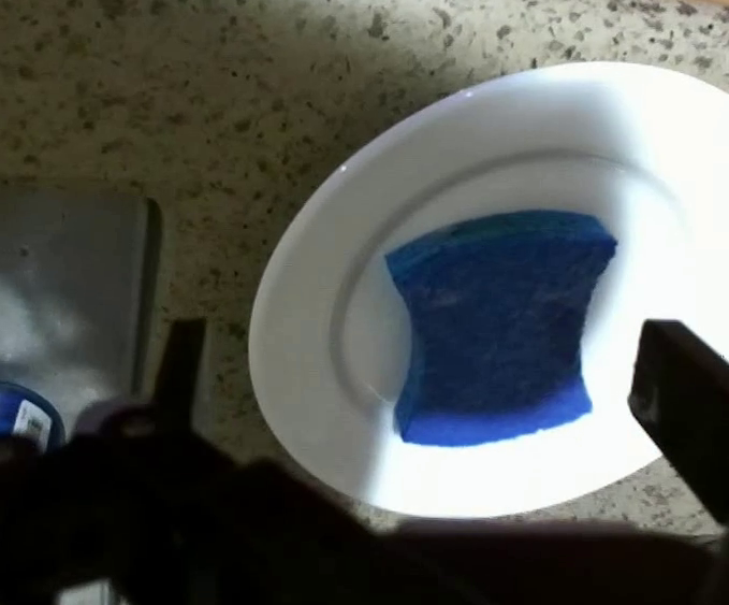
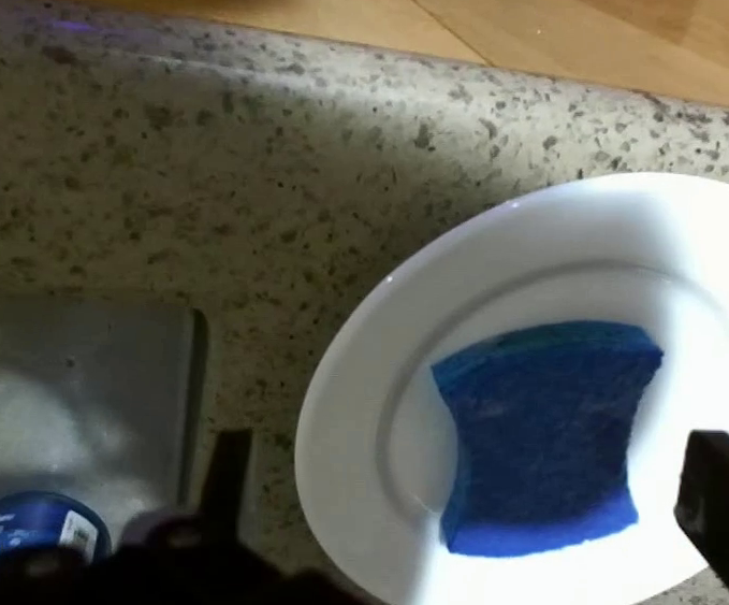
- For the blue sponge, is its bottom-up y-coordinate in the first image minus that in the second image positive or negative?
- Positive
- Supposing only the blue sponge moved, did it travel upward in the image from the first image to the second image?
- No
